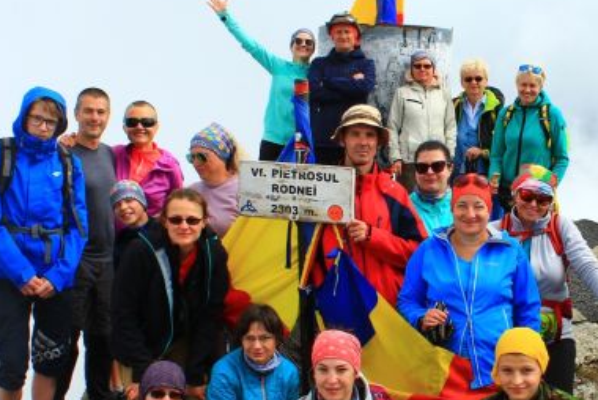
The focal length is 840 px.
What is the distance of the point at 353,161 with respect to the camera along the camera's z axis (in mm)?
9506

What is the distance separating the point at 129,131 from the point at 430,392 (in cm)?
474

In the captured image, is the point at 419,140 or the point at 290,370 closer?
the point at 290,370

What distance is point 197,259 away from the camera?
864 cm

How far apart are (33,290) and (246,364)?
8.96 feet

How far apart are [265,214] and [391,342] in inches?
72.6

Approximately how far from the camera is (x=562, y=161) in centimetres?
1165

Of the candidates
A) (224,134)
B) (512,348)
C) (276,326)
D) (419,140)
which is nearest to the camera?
(512,348)

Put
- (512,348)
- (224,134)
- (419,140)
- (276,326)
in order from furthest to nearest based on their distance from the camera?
(419,140), (224,134), (276,326), (512,348)

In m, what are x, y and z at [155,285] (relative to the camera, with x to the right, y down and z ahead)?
(-1.36, 0.84, 8.56)

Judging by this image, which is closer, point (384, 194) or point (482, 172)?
point (384, 194)

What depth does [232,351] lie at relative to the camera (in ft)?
26.8

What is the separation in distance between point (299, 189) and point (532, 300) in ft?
8.48

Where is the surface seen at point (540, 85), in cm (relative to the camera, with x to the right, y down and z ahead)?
(342, -163, 1156)

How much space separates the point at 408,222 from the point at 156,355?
2.91 metres

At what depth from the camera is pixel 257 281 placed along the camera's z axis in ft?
30.4

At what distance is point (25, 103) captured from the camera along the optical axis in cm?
962

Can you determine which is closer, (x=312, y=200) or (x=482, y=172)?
(x=312, y=200)

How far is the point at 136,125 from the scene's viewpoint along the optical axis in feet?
33.9

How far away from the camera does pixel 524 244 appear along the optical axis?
831 centimetres

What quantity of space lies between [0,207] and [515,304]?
5530 mm

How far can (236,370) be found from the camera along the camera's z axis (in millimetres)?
8103

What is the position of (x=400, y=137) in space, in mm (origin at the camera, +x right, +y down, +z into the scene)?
(1483, -908, 12197)
